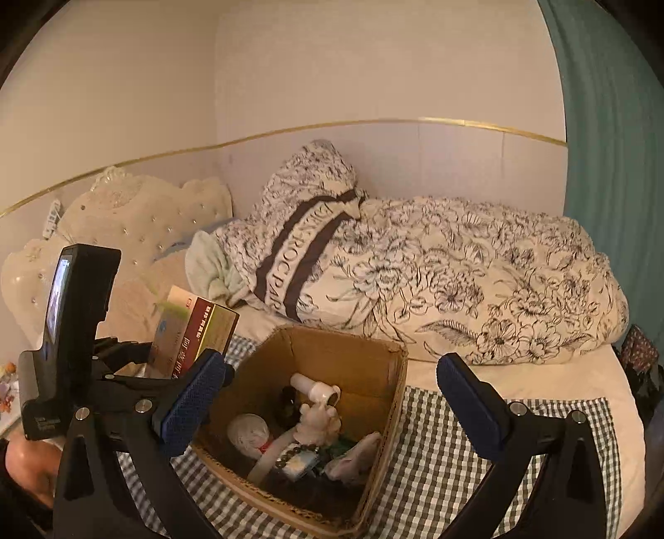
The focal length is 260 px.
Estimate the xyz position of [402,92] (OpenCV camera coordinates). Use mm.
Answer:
(323, -849, 911)

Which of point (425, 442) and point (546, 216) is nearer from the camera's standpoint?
point (425, 442)

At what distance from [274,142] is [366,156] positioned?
570 millimetres

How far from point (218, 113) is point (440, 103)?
1415 mm

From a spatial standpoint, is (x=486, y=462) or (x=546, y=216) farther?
(x=546, y=216)

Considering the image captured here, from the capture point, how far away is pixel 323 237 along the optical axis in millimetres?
593

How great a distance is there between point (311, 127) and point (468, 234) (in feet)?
3.25

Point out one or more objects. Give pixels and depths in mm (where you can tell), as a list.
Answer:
- teal curtain [614, 145]
- flowered quilt [477, 282]: 502 mm
- bead bracelet [296, 450]
- pale figurine [318, 423]: 336 mm
- medicine box [195, 336]: 169 mm
- padded headboard [137, 224]: 1031 mm

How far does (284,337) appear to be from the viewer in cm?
43.8

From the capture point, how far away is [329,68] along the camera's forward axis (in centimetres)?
98.5

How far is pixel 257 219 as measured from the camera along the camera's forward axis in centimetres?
86.6

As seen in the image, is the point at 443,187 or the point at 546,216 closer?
the point at 546,216

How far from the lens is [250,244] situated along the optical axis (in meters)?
0.66

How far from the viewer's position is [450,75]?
771mm

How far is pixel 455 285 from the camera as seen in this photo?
1.632ft

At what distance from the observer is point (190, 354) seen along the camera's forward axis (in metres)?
0.17

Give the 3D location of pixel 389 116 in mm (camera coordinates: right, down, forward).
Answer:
(270, -751, 992)

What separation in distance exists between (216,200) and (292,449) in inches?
62.17
